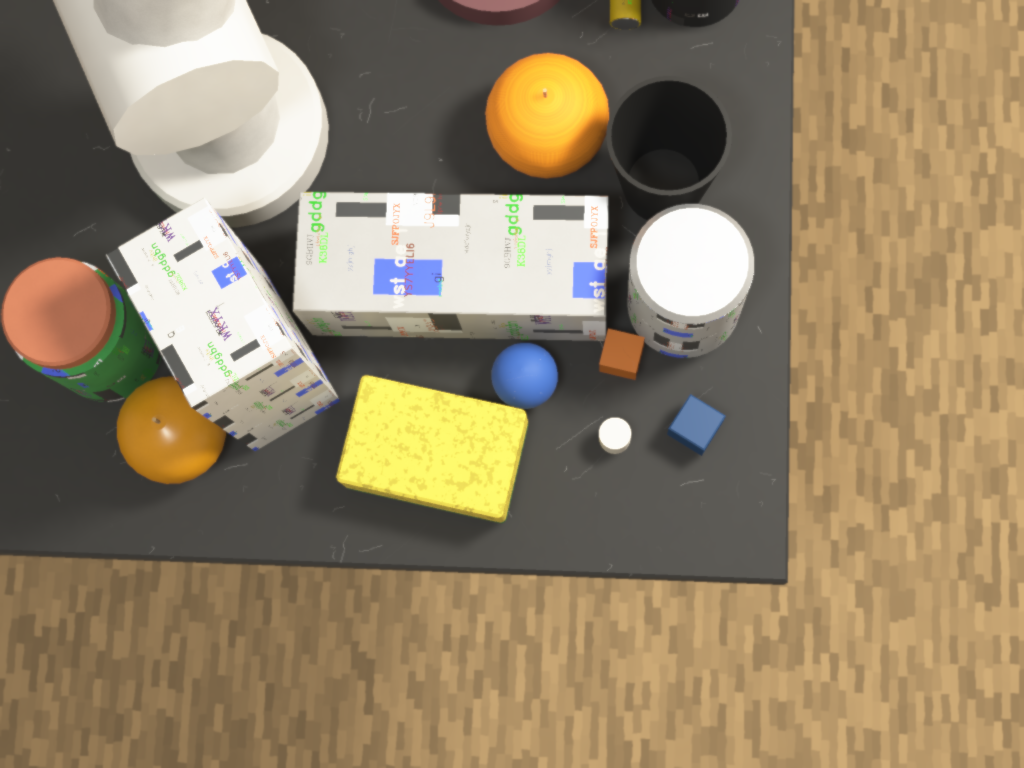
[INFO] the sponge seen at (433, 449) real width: 0.072m.
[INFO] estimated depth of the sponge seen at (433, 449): 1.036m.
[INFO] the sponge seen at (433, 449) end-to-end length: 0.110m.
